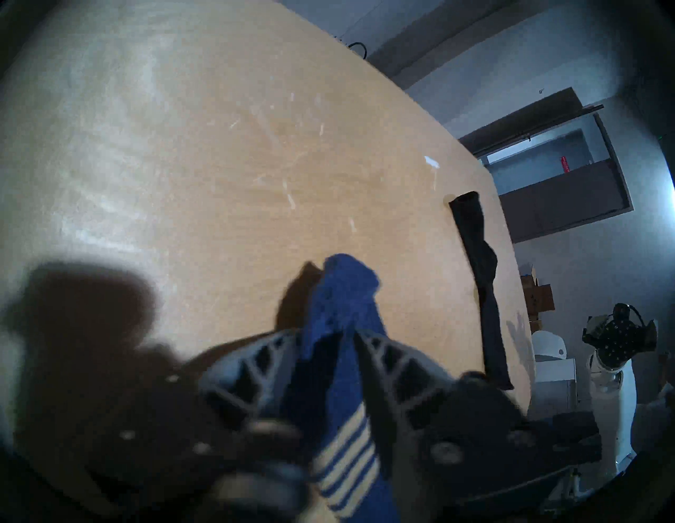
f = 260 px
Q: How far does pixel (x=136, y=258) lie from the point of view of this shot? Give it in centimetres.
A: 8.3 cm
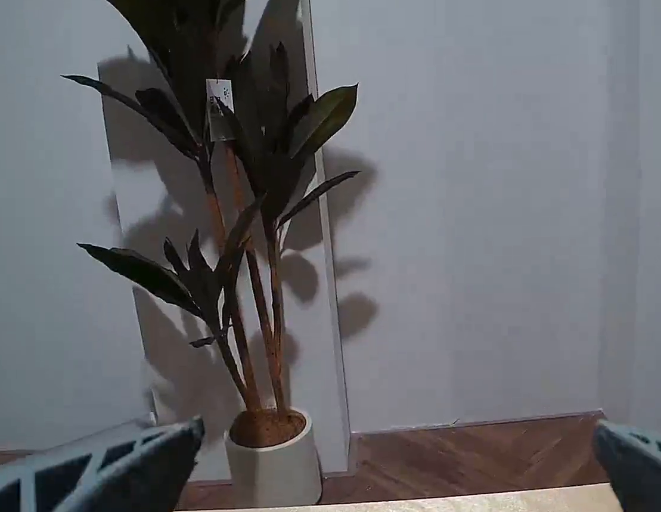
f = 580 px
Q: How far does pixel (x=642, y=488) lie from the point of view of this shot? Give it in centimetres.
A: 8.7 cm
